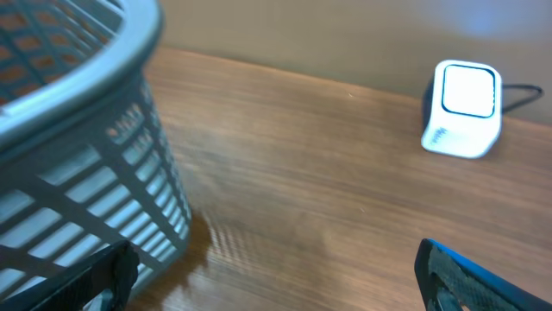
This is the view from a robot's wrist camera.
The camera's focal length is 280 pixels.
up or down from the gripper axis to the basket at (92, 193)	Down.
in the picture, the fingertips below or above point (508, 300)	Above.
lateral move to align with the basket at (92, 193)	112mm to the left.
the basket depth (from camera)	169mm.
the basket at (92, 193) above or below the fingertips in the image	Above.
